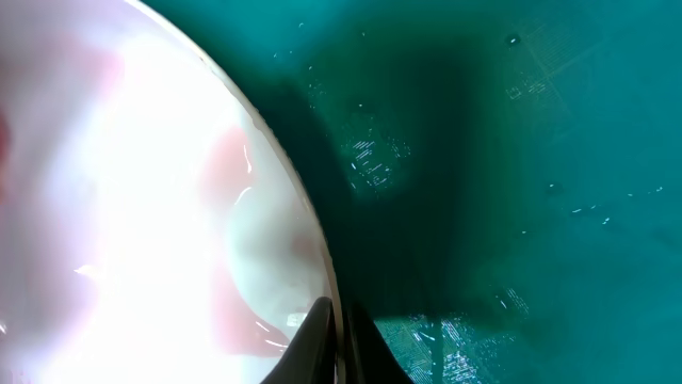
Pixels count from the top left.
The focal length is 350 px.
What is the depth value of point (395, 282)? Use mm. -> about 95 millimeters
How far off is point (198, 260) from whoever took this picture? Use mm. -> about 105 millimeters
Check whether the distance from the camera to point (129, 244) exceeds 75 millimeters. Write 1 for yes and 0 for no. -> 1
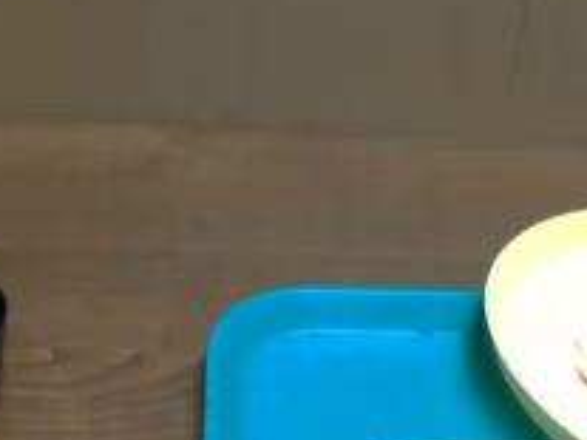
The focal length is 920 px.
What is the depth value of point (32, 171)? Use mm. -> about 555 millimeters
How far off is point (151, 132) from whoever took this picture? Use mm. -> about 618 millimeters
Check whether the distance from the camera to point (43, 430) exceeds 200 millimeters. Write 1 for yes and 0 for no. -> 1
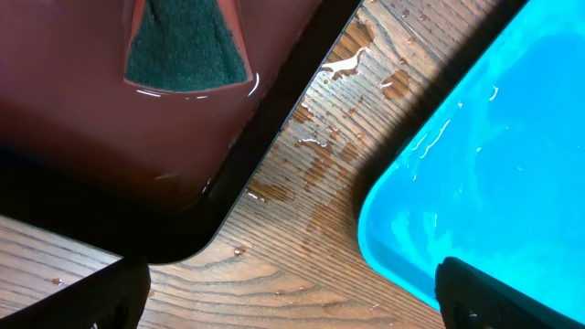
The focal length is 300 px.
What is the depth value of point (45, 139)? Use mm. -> about 136 millimeters
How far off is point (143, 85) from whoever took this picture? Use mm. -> about 115 millimeters
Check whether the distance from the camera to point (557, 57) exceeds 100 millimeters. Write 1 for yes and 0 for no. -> 1
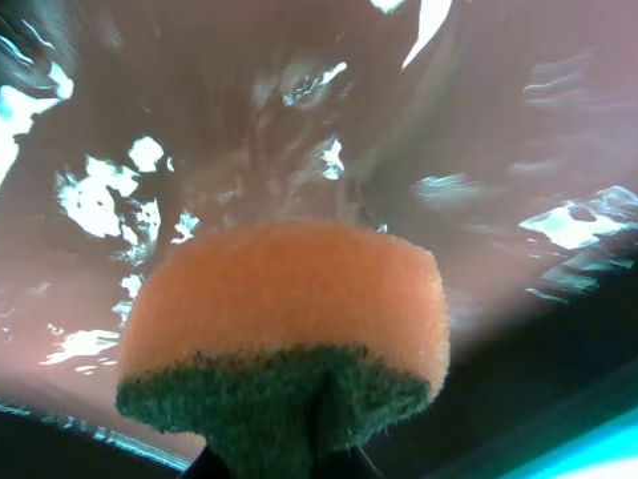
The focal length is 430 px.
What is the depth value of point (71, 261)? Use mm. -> about 139 millimeters
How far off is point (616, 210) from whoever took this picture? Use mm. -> about 146 millimeters
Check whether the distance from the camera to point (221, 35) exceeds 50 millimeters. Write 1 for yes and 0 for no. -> 1
